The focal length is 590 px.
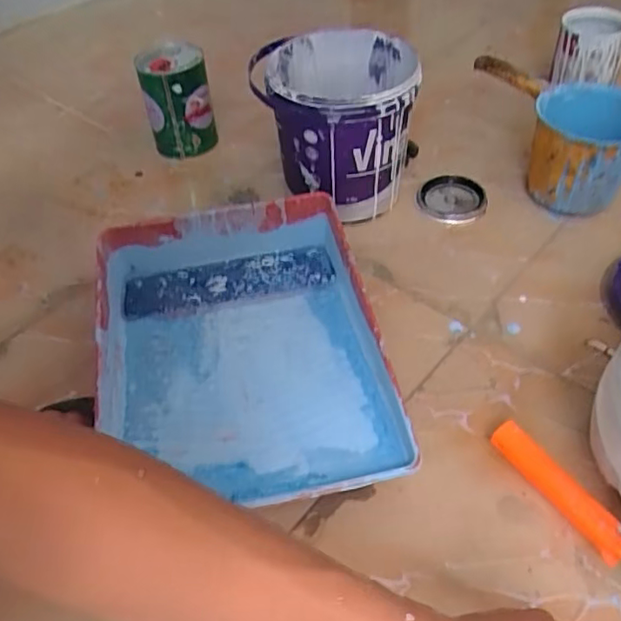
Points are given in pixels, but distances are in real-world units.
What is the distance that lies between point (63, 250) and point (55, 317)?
120mm

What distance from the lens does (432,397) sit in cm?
61.3

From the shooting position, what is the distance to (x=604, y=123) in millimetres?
730

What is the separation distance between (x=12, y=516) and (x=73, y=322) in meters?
0.470

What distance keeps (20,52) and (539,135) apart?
0.951 metres

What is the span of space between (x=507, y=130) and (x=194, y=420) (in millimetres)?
682

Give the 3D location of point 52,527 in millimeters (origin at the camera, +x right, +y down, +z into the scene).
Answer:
(-116, 98, 266)

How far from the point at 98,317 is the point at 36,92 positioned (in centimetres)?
65.4

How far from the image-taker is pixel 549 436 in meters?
0.576

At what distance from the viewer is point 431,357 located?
2.122 ft

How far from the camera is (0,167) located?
97.3cm

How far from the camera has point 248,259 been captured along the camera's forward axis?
29.91 inches

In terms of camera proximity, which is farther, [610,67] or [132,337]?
[610,67]

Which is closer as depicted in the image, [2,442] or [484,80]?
[2,442]

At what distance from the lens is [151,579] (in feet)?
0.909

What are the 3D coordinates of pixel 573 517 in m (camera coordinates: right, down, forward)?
(0.225, 0.177, 0.506)

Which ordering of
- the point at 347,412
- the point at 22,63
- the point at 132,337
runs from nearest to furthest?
the point at 347,412
the point at 132,337
the point at 22,63

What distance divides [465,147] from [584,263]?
1.055 feet

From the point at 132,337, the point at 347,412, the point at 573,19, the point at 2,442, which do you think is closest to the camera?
the point at 2,442

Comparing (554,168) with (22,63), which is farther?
(22,63)

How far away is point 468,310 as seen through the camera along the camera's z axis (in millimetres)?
700

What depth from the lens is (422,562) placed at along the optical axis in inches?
19.64

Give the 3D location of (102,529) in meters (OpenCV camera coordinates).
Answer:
(-0.096, 0.101, 0.272)
